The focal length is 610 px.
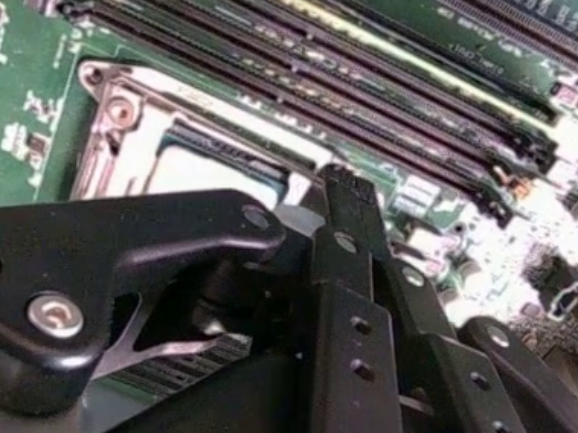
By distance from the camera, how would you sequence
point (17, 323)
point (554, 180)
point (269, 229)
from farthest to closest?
point (554, 180) > point (269, 229) > point (17, 323)

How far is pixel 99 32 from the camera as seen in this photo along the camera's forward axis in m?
0.180

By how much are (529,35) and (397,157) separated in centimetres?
5.0

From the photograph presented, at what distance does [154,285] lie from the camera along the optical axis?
9.7cm

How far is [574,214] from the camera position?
194mm

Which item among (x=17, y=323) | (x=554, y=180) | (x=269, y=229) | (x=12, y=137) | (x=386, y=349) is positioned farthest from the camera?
(x=12, y=137)

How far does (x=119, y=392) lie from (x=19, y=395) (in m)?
0.182

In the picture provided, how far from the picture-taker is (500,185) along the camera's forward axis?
18.3 centimetres

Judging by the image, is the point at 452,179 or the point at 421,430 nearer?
the point at 421,430

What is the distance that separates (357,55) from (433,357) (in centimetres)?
10.6

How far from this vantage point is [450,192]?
0.643ft

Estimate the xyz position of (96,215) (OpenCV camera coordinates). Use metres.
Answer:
(-0.030, 0.000, 0.094)

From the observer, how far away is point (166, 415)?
7.1cm

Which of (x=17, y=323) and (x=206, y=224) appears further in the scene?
(x=206, y=224)

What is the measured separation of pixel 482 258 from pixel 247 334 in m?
0.120

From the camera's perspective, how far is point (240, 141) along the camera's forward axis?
0.189m

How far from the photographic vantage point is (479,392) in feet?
0.294

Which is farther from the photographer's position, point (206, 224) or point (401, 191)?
point (401, 191)

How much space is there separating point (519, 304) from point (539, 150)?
6.4cm

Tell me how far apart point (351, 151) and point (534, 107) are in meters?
0.055

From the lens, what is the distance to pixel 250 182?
19.1 centimetres

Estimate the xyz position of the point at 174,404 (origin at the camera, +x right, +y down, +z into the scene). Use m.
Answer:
(-0.014, 0.023, 0.073)

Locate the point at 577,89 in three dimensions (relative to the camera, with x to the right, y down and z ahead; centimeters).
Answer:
(8.5, -3.8, 18.0)
